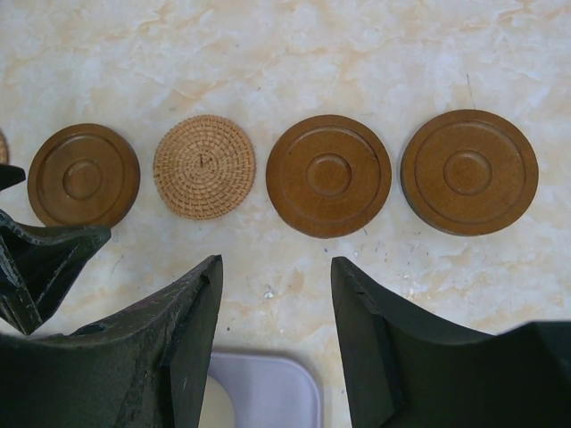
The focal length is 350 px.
The dark wooden coaster seen at <470, 171> — how wide is it in reality?
(1) 4.4 inches (2) 2.5 inches
1

How far is the dark wooden coaster seen at <470, 171> from the woven coaster seen at <205, 160>?
(1) 31.7 inches (2) 58.8 inches (3) 17.1 inches (4) 9.2 inches
4

Find the true width of the woven coaster seen at <205, 160>.
(1) 3.8 inches (2) 2.7 inches
1

